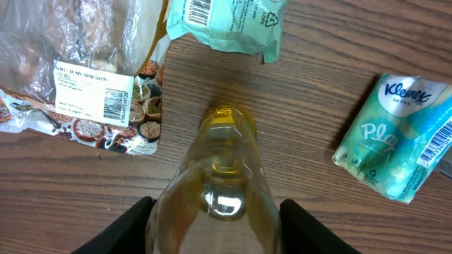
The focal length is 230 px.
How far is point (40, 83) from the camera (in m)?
0.148
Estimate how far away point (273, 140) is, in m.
0.188
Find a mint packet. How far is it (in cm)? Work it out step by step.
Location: (394, 145)
Edges: (369, 186), (433, 81)
Span in the image = √((433 - 369)² + (186 - 81)²) = 123 px
Real span ≈ 7.4 cm
Distance from the camera = focal length × real span / span in the image = 230 × 7.4 / 123 = 13.8 cm
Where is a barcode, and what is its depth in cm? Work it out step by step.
Location: (198, 15)
Edges: (188, 11), (209, 13)
Span in the image = √((209 - 188)² + (13 - 11)²) = 21 px
Real span ≈ 1.4 cm
Distance from the camera = focal length × real span / span in the image = 230 × 1.4 / 21 = 15.3 cm
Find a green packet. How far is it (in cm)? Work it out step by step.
Location: (236, 25)
Edges: (169, 14), (281, 32)
Span in the image = √((281 - 169)² + (32 - 14)²) = 113 px
Real span ≈ 7.5 cm
Distance from the camera = focal length × real span / span in the image = 230 × 7.5 / 113 = 15.3 cm
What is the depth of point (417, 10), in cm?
15.8
